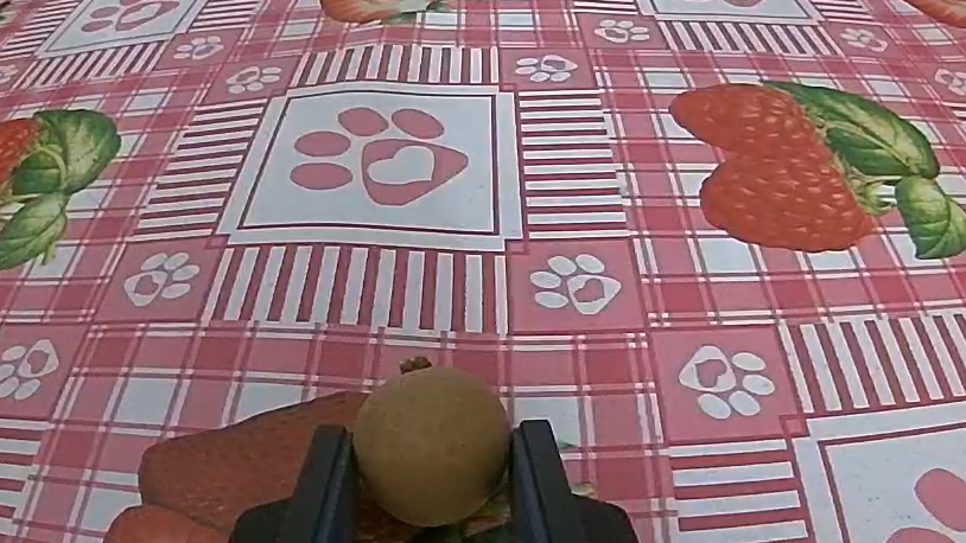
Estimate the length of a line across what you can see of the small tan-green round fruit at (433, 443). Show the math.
Real size ≈ 2.6 cm
Edge pixels: (424, 367), (444, 525)
Size in pixels = √((444 - 424)² + (525 - 367)²) = 159 px
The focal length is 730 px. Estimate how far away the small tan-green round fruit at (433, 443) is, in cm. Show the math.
Distance from the camera = focal length · real size / size in pixels = 730 · 2.6 / 159 = 11.9 cm
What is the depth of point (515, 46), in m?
0.240
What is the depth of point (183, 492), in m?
0.127
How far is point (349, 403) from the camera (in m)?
0.140
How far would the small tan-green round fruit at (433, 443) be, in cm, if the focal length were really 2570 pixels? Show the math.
Distance from the camera = focal length · real size / size in pixels = 2570 · 2.6 / 159 = 42.0 cm
